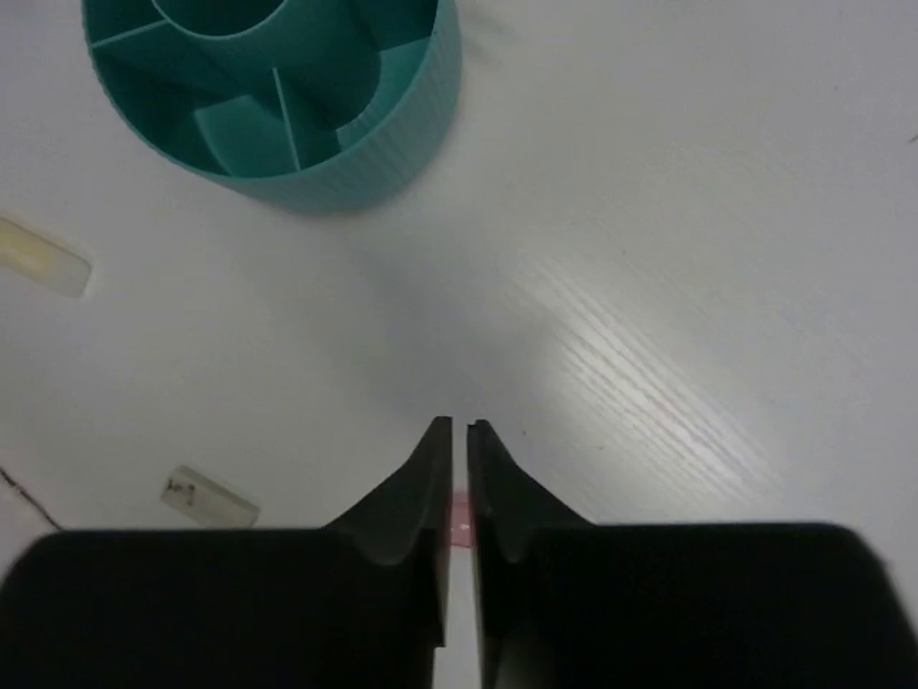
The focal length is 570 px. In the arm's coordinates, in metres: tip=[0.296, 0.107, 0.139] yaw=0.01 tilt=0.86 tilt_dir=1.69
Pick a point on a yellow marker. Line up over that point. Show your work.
Yellow marker: at (26, 251)
Spot straight below the gripper: (498, 389)
Gap right in the image ≈ -0.278 m
Gap up in the image ≈ 0.081 m
Image right, in the arm's axes = (cos(yaw), sin(yaw)) = (cos(0.01), sin(0.01)) = (1.000, 0.010)
Image up, in the arm's axes = (-sin(yaw), cos(yaw)) = (-0.010, 1.000)
Move = gap right × image right + gap up × image up = -0.278 × (1.000, 0.010) + 0.081 × (-0.010, 1.000) = (-0.279, 0.078) m
Target = tip + move = (0.296, 0.107) + (-0.279, 0.078) = (0.017, 0.185) m
Length of the move = √((-0.279)² + 0.078²) = 0.290 m
Lined up to begin with (within 0.02 m)? 0.290 ≥ 0.02, so no
